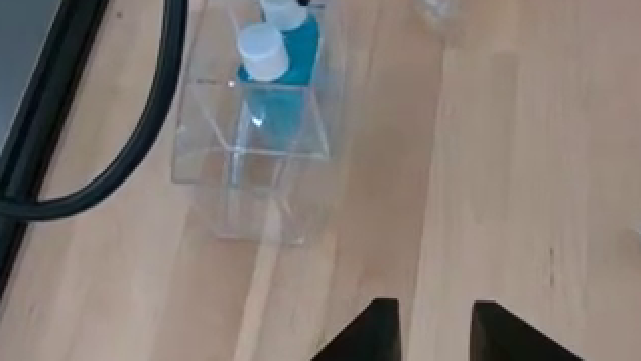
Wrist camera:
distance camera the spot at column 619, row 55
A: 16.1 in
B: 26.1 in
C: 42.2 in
A
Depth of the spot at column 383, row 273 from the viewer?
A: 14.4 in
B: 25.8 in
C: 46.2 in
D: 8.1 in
A
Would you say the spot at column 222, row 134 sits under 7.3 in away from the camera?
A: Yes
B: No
B
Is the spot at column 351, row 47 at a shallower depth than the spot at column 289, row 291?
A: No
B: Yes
A
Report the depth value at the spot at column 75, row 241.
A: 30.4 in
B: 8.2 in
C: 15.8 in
C
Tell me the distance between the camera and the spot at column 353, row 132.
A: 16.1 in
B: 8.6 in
A
